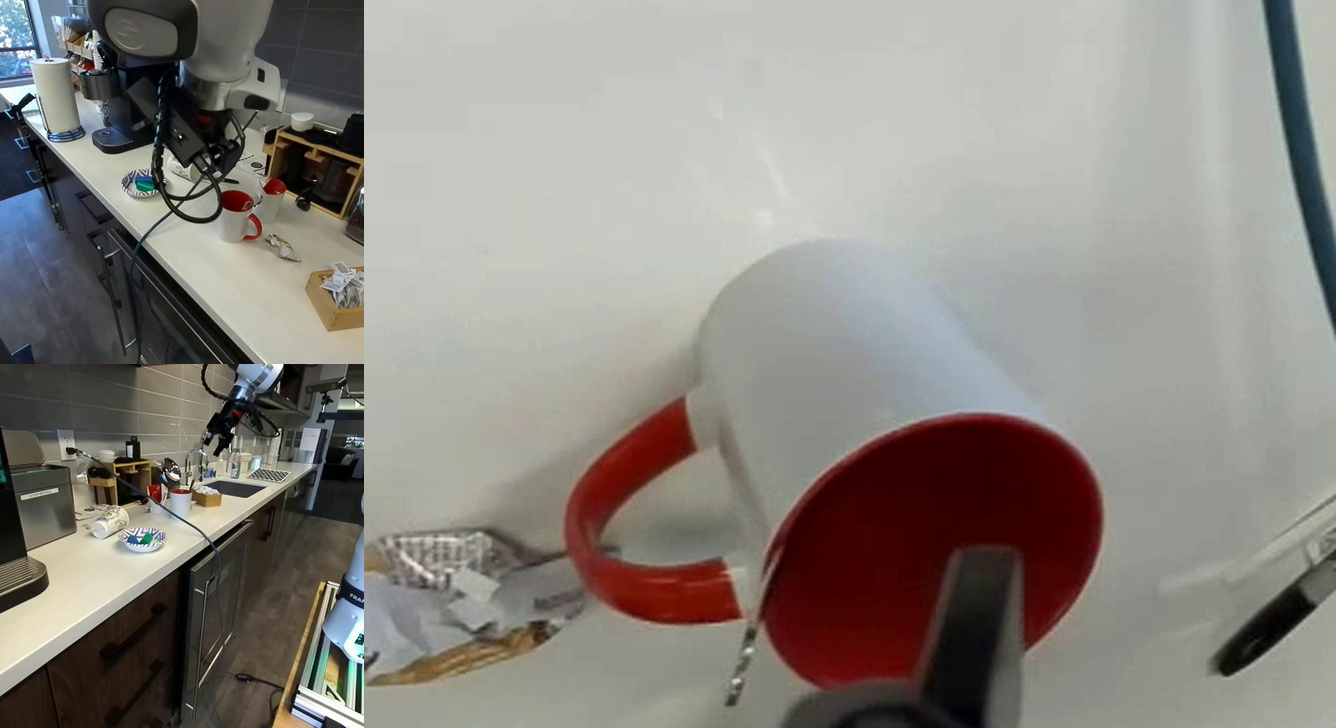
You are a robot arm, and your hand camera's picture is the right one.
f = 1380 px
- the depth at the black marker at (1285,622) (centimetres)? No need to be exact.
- About 56 centimetres.
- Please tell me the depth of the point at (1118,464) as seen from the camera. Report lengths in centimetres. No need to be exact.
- I'd estimate 50 centimetres.
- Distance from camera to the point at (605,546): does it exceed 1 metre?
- no
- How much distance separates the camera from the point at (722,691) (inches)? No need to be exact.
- Roughly 19 inches.
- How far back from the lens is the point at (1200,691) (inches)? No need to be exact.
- Looks like 23 inches.
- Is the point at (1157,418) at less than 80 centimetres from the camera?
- yes
